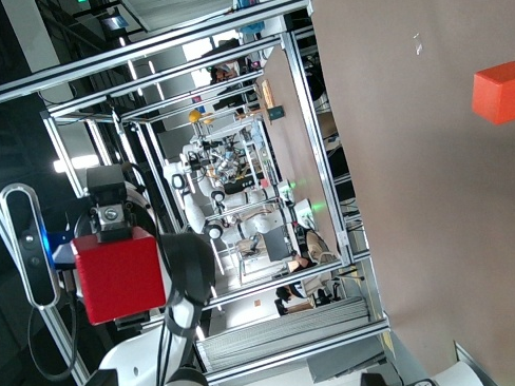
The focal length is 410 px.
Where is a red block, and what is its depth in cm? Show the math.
Position in the image: (504, 88)
Edge pixels: (504, 122), (508, 62)
Apparent size = √((508 − 504)² + (122 − 62)²) = 60 px
True size ≈ 6.9 cm
Distance = focal length × true size / apparent size = 410 × 6.9 / 60 = 47.1 cm
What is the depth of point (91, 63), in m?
1.309
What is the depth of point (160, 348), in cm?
52.2
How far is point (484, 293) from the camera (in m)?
0.728
